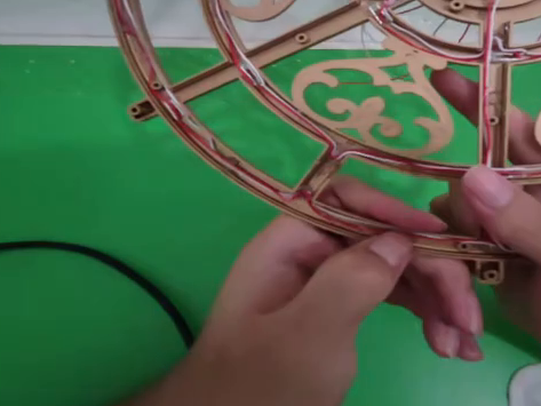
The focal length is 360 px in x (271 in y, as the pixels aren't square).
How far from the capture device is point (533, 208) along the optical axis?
0.092 m

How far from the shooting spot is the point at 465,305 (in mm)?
110

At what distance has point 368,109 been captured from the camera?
0.108 metres

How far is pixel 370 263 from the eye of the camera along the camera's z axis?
0.324 ft

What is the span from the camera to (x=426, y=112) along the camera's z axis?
0.333 feet

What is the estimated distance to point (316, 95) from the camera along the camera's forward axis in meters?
0.113

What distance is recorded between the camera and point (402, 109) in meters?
0.104
